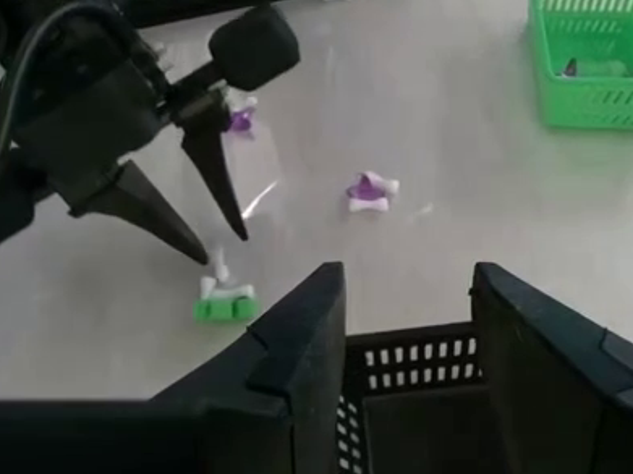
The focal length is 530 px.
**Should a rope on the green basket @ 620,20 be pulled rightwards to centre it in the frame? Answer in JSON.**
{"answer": "no"}

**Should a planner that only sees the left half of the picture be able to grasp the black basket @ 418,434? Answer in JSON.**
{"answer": "no"}

